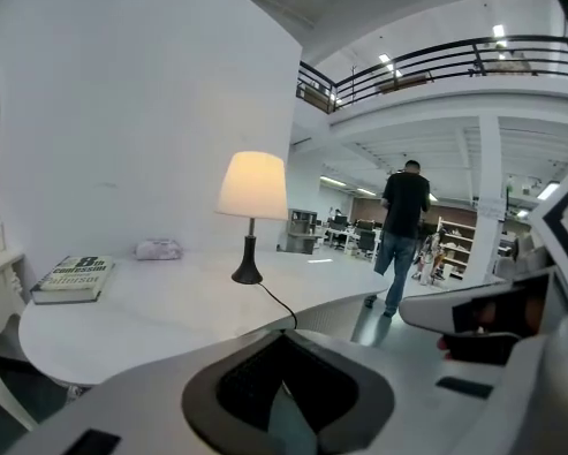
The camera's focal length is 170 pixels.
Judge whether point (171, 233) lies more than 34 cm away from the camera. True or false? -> True
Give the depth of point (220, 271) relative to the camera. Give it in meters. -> 0.535 m
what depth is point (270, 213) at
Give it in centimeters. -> 42.7 cm
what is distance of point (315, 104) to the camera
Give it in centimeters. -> 283.7 cm
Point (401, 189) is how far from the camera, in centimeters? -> 164.7 cm
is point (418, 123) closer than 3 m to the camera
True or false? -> True
